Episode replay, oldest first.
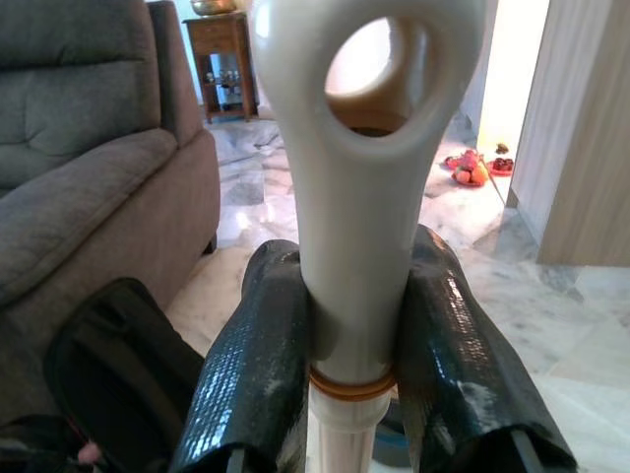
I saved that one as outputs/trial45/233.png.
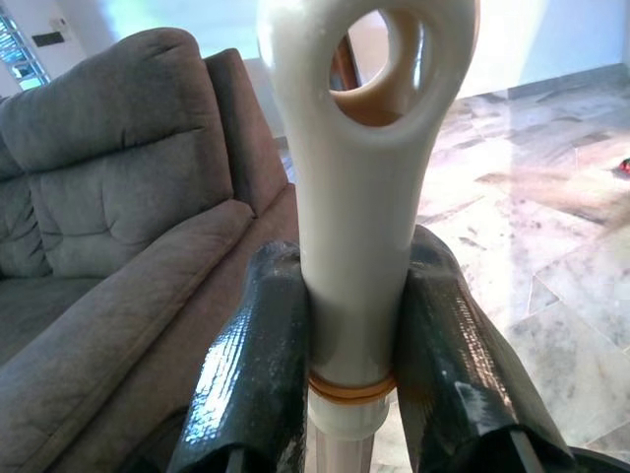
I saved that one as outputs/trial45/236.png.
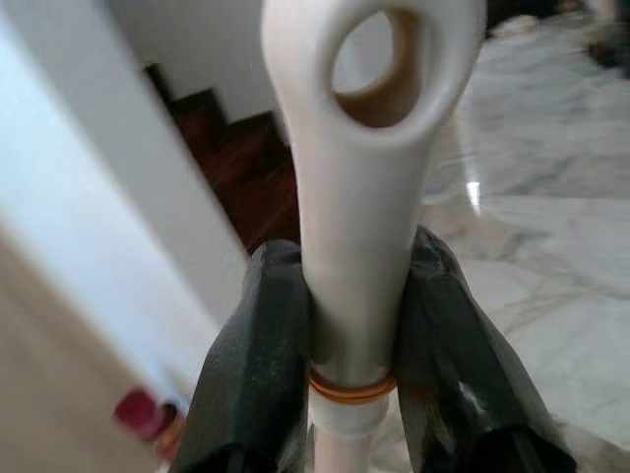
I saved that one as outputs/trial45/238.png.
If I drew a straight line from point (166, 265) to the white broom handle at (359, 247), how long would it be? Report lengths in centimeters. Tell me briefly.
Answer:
67.1cm or so.
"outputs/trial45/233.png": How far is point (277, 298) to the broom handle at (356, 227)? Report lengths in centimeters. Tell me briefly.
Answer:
Estimated: 1.8cm.
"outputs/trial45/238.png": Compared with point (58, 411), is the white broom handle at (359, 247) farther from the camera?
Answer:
no
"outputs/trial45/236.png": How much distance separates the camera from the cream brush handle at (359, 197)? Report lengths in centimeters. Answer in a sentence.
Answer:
I'd estimate 6.3cm.
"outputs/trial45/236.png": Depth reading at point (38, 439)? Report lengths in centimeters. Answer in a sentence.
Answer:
That's 51.7cm.
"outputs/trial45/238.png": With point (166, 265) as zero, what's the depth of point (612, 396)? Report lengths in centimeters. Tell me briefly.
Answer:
Around 12.4cm deeper.
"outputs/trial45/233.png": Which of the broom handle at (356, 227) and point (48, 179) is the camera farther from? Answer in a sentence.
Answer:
Point (48, 179) is farther.
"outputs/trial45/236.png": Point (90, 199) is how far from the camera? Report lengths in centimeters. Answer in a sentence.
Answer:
I'd say 102.2cm.
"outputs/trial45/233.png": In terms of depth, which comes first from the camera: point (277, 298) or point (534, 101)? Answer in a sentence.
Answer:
Pretty sure it's point (277, 298).
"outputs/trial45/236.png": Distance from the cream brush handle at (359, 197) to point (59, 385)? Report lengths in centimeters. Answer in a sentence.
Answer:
I get 65.6cm.
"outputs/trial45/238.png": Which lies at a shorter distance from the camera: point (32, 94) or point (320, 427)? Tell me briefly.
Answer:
Looks like point (320, 427).
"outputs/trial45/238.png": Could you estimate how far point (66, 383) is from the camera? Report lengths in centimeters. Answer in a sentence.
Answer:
It's roughly 89.8cm from the lens.
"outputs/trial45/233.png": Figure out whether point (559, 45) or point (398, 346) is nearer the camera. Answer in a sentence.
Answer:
That would be point (398, 346).
